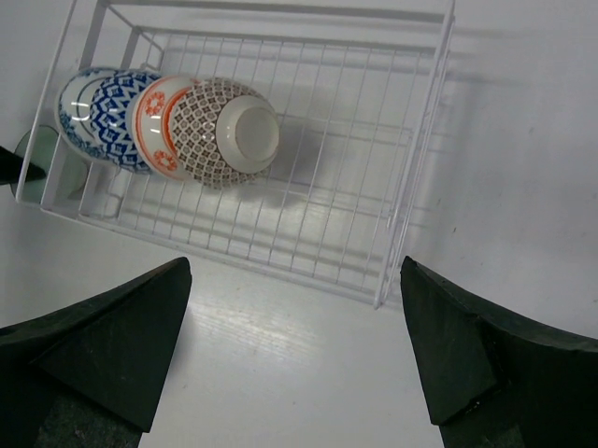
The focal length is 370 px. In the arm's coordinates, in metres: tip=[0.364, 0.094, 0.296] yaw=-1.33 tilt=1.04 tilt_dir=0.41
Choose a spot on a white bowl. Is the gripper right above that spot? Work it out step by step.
White bowl: pixel (154, 105)
Going straight down, the gripper lands at: (372, 270)
Offset right in the picture ~ -0.190 m
Offset up in the picture ~ 0.160 m
Picture right, in the arm's axes = (cos(yaw), sin(yaw)) = (cos(-1.33), sin(-1.33)) = (0.238, -0.971)
Picture up, in the arm's axes = (-sin(yaw), cos(yaw)) = (0.971, 0.238)
Move = offset right * picture right + offset up * picture up = -0.190 * (0.238, -0.971) + 0.160 * (0.971, 0.238) = (0.110, 0.223) m
New position = tip + move = (0.364, 0.094) + (0.110, 0.223) = (0.474, 0.317) m
Distance to move = sqrt(0.110**2 + 0.223**2) = 0.249 m
Lined up (within 0.02 m)? 0.249 >= 0.02, so no
